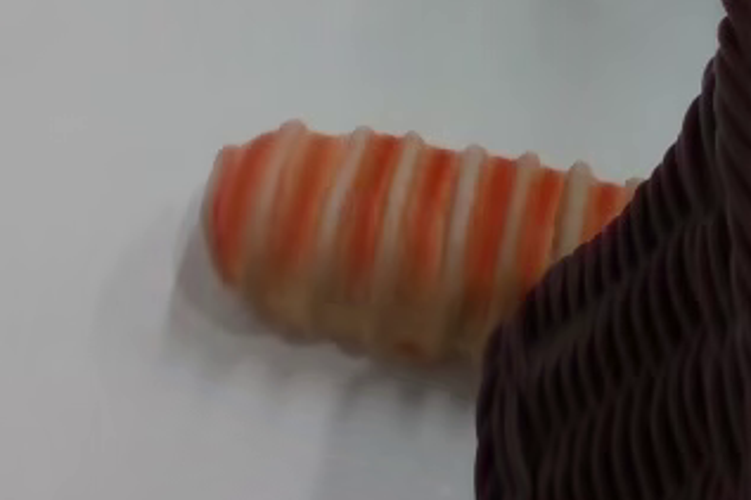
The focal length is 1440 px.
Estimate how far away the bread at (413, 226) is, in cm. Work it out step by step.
Actual size ≈ 6.2 cm
Edge pixels: (391, 358), (428, 143)
Apparent size = √((428 − 391)² + (358 − 143)²) = 218 px
Depth = focal length × actual size / apparent size = 1440 × 6.2 / 218 = 41.0 cm
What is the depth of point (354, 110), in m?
0.481
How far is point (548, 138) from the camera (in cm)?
47.6
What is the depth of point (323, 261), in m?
0.402
